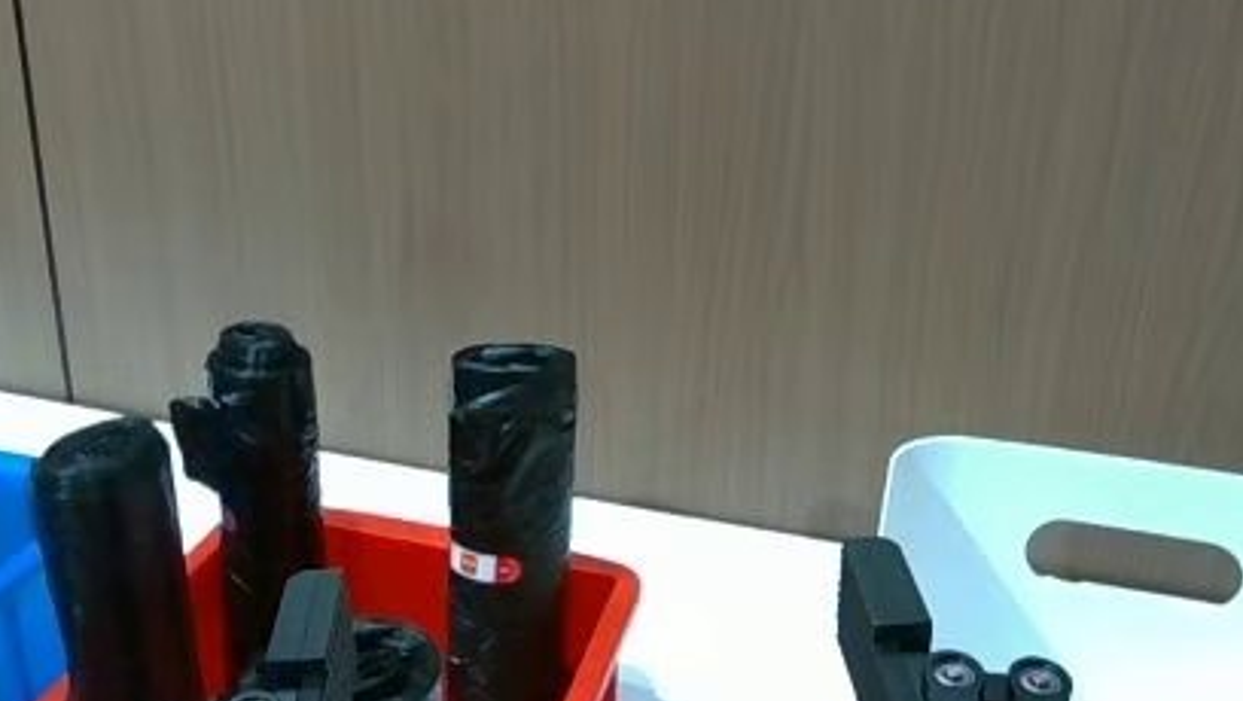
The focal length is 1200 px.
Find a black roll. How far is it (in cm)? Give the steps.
Pixel: (102, 486)
Edge pixels: (67, 670), (192, 658)
Size in pixels = √((192 - 67)² + (670 - 658)²) = 126 px
True size ≈ 3.7 cm
Depth = focal length × true size / size in pixels = 1200 × 3.7 / 126 = 35.2 cm
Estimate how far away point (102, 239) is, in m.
0.700
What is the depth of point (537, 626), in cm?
43.7
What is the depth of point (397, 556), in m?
0.493
